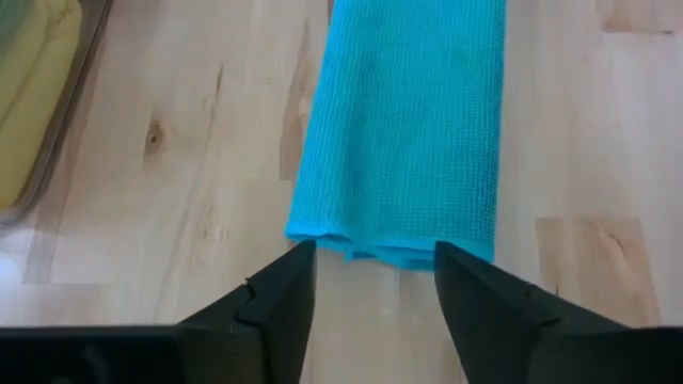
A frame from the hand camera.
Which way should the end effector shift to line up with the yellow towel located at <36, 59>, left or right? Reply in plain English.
The yellow towel located at <36, 59> lies to the gripper's left.
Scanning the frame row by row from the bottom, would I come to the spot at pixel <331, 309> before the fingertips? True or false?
True.
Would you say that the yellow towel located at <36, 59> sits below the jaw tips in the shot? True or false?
False.
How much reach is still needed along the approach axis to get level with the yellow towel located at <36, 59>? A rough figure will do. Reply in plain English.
Measured along the approach axis, the fingertips are short of the yellow towel located at <36, 59> by 6 centimetres.
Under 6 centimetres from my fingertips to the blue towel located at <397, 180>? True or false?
True.
